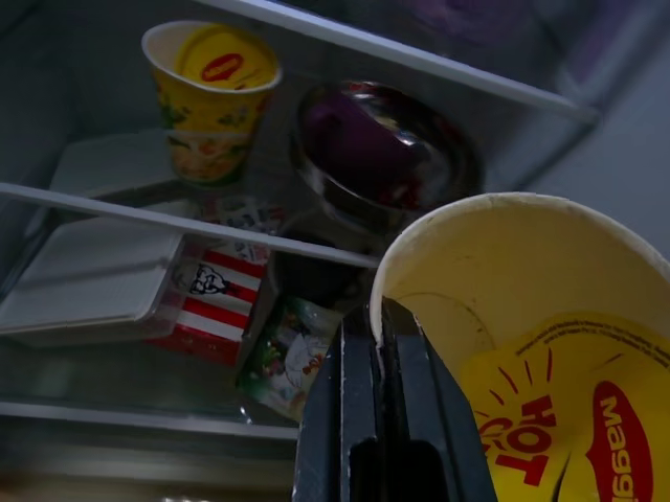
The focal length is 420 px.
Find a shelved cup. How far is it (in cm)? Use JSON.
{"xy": [213, 98], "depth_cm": 31.3}
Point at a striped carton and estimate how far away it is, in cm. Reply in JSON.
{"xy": [215, 297], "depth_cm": 50.8}
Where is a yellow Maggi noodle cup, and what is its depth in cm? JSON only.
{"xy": [523, 344], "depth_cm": 14.4}
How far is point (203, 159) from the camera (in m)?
0.373
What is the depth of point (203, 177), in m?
0.398
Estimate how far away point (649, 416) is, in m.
0.111
